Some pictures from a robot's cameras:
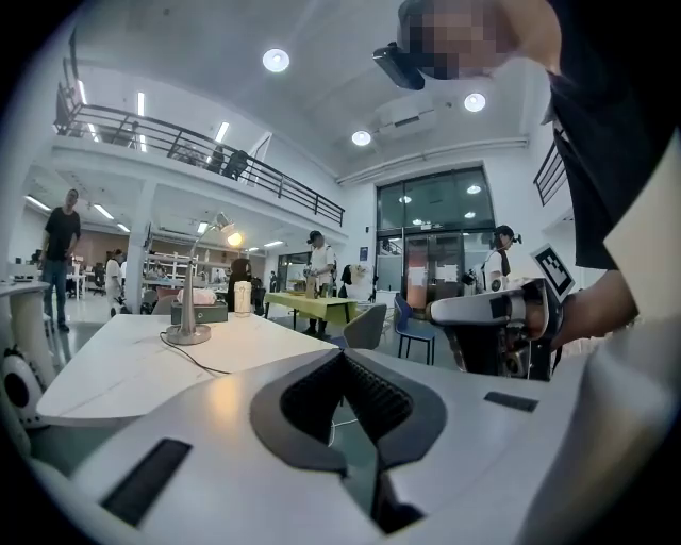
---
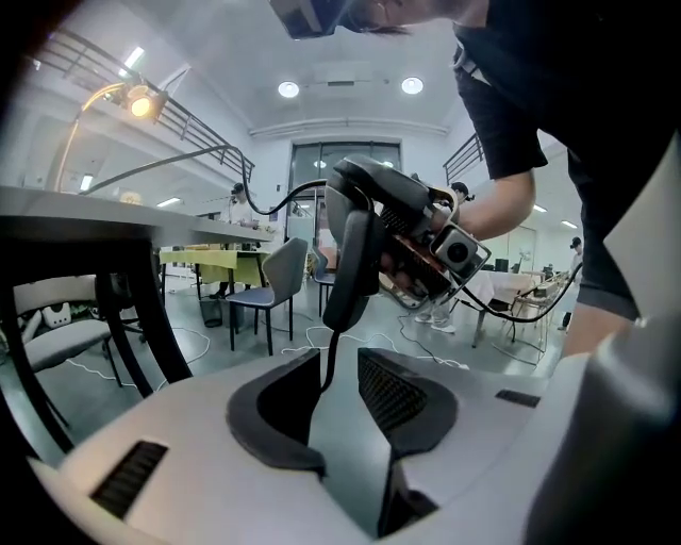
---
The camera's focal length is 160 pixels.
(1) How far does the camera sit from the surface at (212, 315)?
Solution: ~127 centimetres
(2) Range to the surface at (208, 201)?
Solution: ~416 centimetres
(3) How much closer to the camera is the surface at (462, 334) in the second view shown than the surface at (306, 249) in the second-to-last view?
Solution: 516 centimetres
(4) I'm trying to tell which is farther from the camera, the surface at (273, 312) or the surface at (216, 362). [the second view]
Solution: the surface at (273, 312)
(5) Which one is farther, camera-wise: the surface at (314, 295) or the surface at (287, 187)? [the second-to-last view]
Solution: the surface at (287, 187)
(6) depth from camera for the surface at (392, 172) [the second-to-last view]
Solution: ~463 centimetres
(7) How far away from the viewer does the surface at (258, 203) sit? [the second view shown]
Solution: ~444 centimetres
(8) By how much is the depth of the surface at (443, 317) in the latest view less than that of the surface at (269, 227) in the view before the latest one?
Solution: 266 centimetres
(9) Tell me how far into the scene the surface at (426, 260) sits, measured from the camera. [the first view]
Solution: ~424 centimetres
